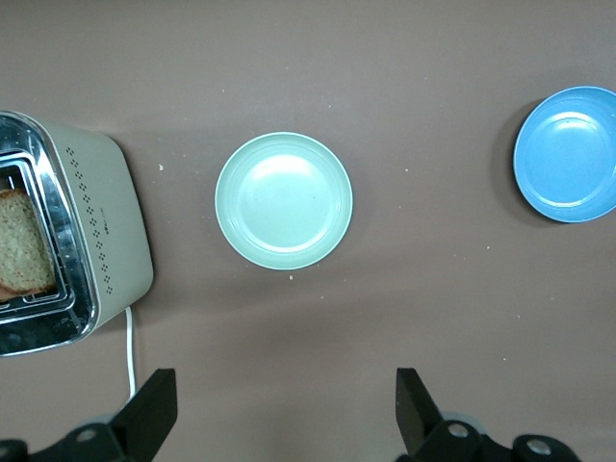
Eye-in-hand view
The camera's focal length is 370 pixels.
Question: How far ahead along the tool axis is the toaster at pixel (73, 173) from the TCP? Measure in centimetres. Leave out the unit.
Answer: 24.2

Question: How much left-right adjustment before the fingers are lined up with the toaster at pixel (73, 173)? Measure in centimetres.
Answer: left 24.4

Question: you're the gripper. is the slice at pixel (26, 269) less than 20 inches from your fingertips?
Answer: Yes

